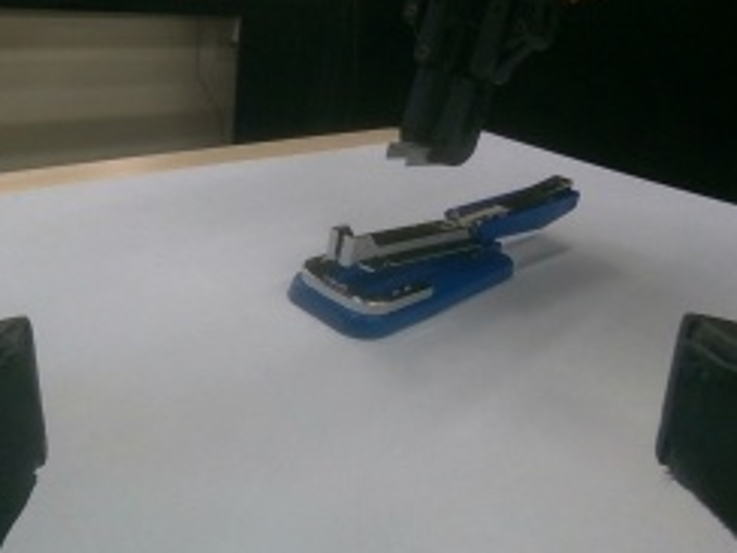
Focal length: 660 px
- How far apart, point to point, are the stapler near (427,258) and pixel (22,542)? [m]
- 0.225 m
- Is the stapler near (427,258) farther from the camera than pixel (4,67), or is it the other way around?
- pixel (4,67)
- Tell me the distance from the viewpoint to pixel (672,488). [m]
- 0.242 m
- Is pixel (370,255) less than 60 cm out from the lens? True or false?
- true
